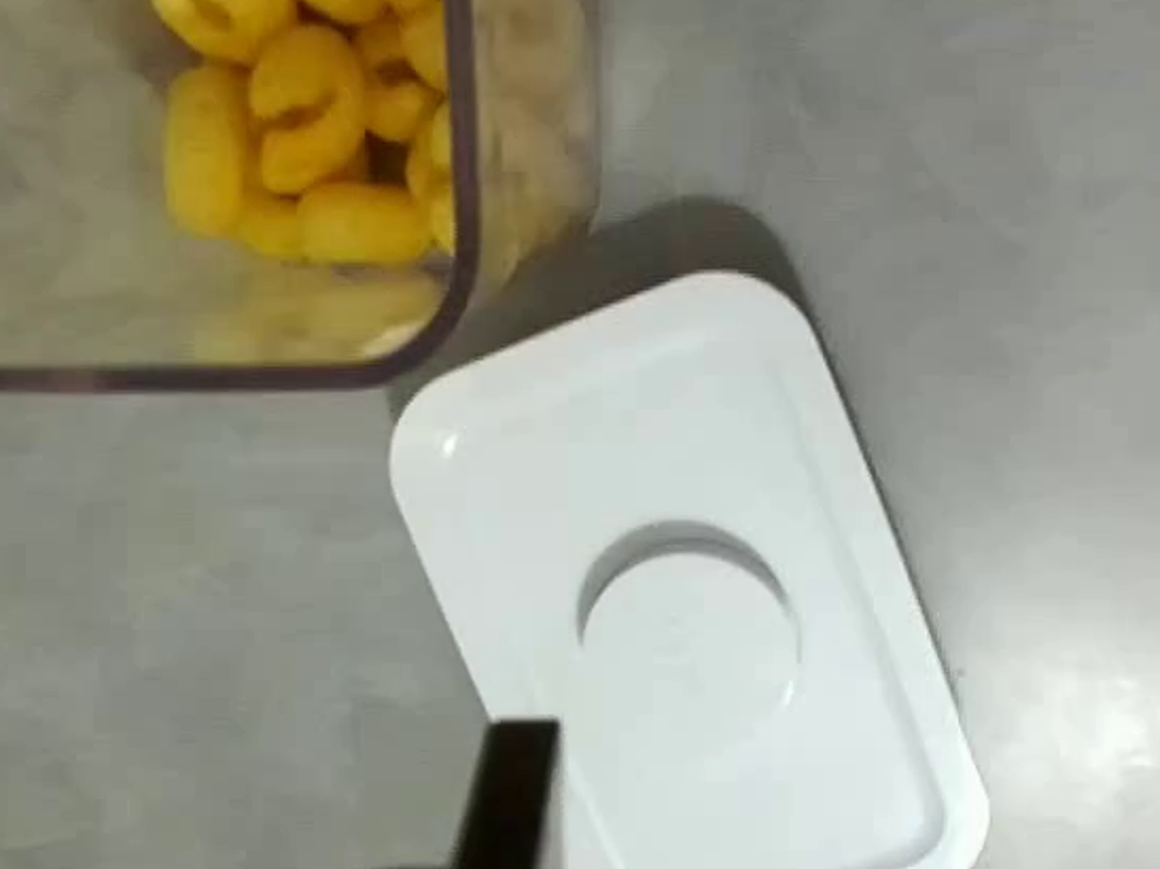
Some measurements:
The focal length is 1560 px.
To fit around the round button, the fingers should spread 5.3 centimeters.
